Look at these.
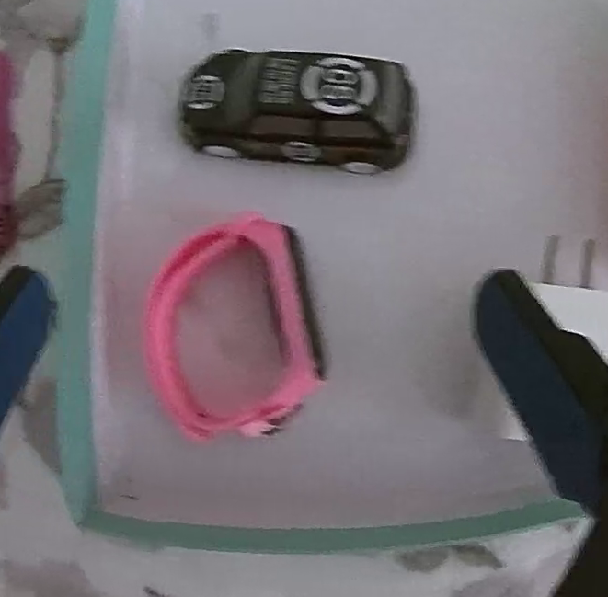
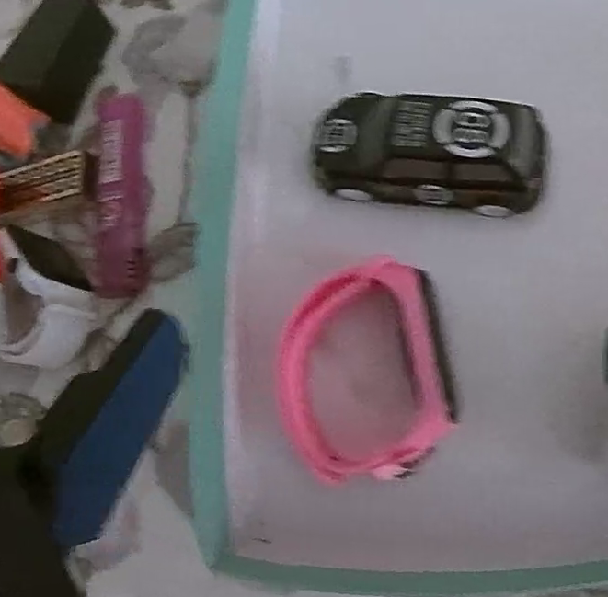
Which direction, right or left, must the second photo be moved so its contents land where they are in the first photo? left
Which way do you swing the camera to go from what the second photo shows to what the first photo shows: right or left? right
